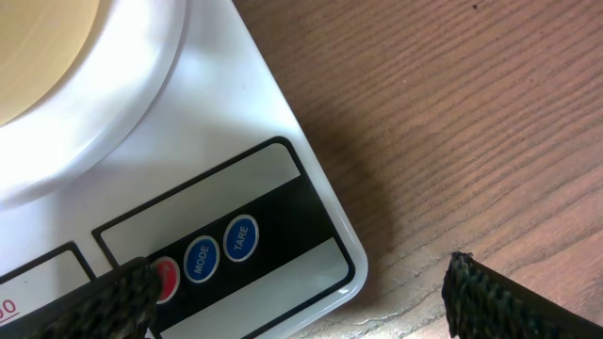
> Does the white scale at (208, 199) lie left or right of the jaws?
left
> In the wrist camera image, does the gripper need to move up or down to point straight at the white scale?
up
